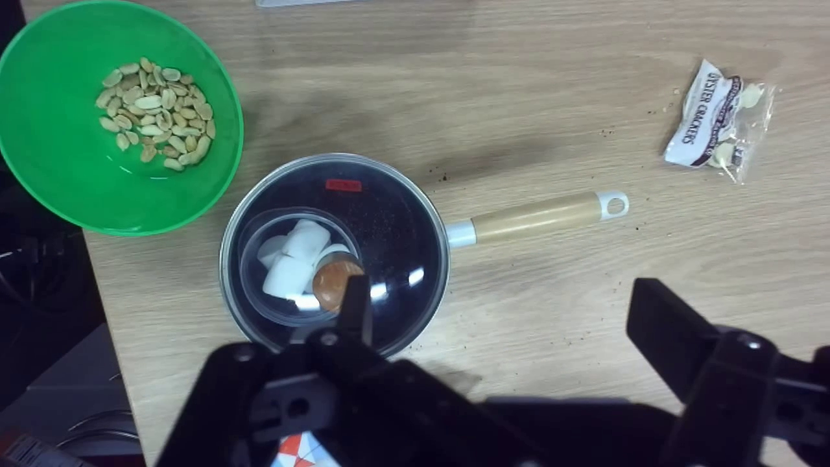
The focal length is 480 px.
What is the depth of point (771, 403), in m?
0.088
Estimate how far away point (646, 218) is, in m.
0.480
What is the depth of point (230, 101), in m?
0.340
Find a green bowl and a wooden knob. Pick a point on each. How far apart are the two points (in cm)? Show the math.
Green bowl: pixel (59, 149), depth ≈ 34.3 cm
Wooden knob: pixel (334, 284), depth ≈ 28.9 cm
Difference across the image ≈ 22.6 cm
Depth difference = 34.3 - 28.9 = 5.4 cm
Total distance = √(difference across the image² + depth difference²) = √(22.6² + 5.4²) = 23.2 cm
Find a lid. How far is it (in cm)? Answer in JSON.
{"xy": [373, 236], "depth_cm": 35.2}
